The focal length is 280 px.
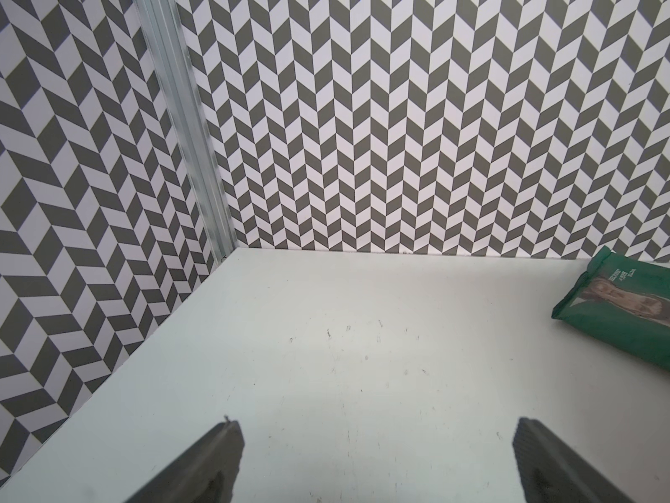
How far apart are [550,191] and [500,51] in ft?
0.631

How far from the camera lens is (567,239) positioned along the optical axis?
414 mm

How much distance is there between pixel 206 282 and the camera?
0.417 metres

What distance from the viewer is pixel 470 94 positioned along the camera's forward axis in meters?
0.363

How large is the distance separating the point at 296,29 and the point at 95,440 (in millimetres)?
451

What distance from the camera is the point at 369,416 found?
8.83 inches

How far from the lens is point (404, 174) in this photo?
42.4 cm

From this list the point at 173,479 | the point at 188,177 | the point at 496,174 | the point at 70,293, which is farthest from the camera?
the point at 188,177

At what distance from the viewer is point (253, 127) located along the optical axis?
17.12 inches

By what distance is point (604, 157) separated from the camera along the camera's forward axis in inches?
14.20

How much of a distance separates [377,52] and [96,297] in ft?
1.378

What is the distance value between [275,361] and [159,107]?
356 millimetres

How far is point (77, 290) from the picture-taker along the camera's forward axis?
30.3 cm

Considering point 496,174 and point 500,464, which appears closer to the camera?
point 500,464

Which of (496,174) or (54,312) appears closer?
(54,312)

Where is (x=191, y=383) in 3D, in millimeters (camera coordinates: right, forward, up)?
(-135, 274, -120)

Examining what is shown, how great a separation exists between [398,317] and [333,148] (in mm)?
250

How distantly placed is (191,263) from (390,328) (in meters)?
0.345

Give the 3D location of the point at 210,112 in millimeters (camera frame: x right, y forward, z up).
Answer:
(-174, 429, 183)

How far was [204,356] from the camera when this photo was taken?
0.985 feet

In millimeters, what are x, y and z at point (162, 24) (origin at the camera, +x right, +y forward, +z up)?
(-205, 374, 254)

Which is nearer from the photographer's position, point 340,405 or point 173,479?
point 173,479

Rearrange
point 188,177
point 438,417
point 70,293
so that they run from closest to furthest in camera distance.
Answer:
point 438,417, point 70,293, point 188,177
